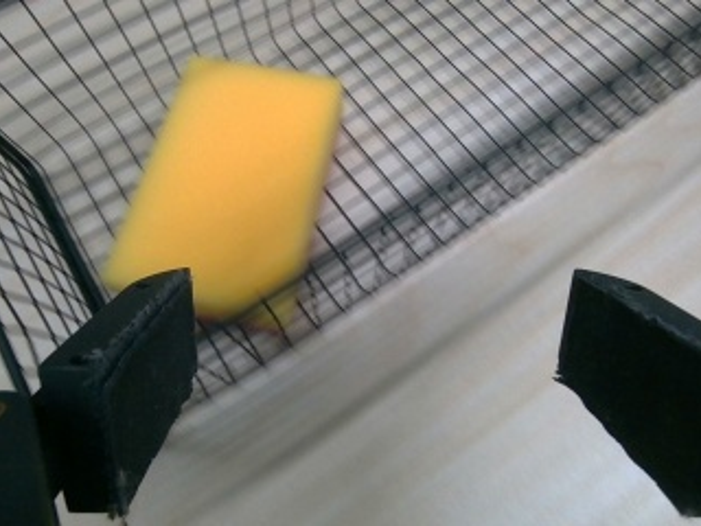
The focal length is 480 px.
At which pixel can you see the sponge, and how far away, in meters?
(231,187), 0.183 meters

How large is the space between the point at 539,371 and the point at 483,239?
0.06m

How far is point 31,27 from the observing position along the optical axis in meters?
0.26

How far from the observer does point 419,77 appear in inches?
9.42

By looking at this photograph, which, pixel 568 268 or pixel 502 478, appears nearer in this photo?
pixel 502 478

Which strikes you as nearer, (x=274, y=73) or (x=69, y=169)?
(x=274, y=73)

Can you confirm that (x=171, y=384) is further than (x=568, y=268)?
No

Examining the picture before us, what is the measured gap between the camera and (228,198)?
18.2 centimetres

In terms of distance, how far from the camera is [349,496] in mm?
175

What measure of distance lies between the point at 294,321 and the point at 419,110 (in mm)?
119

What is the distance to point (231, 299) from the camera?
170 millimetres

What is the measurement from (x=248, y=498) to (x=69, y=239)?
5.40 inches

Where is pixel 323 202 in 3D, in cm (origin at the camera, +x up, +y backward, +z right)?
(2.7, -21.6, -1.3)

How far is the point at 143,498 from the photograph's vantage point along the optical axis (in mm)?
175

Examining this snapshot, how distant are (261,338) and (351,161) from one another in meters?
0.09

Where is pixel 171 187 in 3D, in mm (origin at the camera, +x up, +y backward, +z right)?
(29, -183, -69)

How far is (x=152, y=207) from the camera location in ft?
0.59

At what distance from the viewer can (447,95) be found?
0.773 ft
